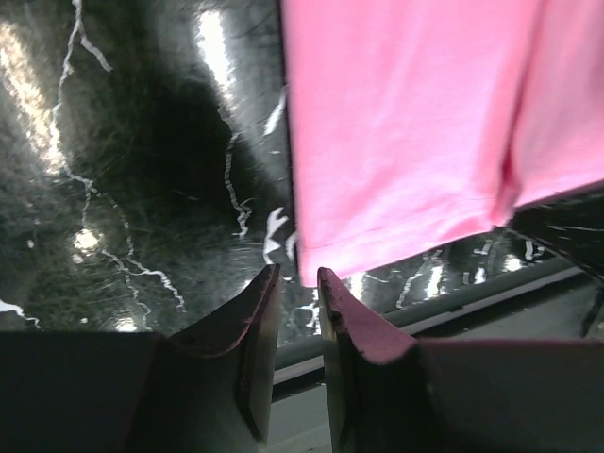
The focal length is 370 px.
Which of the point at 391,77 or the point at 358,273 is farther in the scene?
the point at 358,273

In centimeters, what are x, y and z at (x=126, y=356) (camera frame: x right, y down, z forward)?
(-1.7, 1.2, 3.4)

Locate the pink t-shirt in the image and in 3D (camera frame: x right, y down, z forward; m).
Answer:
(406, 123), at (0.043, -0.045, 0.154)

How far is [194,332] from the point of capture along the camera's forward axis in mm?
81

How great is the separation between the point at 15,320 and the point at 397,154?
0.545 ft

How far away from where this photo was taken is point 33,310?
13.9cm

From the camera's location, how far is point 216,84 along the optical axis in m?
0.125

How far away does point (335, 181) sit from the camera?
15.4cm

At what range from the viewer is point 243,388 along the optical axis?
0.075 m

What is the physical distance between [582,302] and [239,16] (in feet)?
1.138

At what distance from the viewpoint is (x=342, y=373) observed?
7.5 cm

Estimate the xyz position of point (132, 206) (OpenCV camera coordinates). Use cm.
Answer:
(-6.3, -0.9, 13.4)

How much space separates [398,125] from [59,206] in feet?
0.432

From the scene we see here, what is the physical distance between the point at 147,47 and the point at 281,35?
4.4 centimetres

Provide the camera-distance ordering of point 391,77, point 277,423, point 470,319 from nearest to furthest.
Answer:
point 391,77, point 277,423, point 470,319

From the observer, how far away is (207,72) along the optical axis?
12.2 cm

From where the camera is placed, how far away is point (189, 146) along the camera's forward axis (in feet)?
0.432

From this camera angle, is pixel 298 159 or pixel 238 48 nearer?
pixel 238 48
